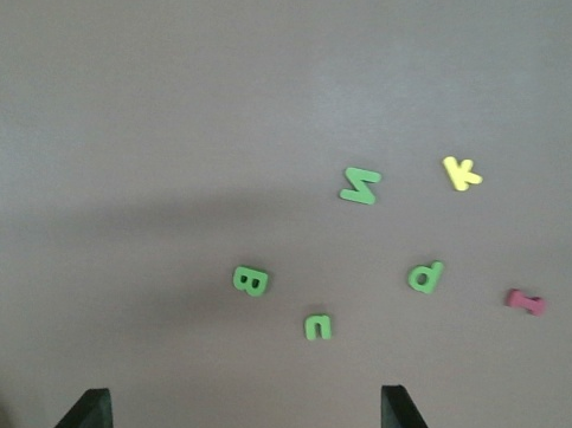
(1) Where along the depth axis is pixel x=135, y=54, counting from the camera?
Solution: Roughly 414 mm from the viewpoint.
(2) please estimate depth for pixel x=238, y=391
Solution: It's about 451 mm away.
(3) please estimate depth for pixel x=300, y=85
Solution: 413 mm, roughly.
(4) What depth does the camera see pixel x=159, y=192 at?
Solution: Roughly 429 mm.
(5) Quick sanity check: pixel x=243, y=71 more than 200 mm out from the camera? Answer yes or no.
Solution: Yes.
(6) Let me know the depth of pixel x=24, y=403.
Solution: 460 mm.
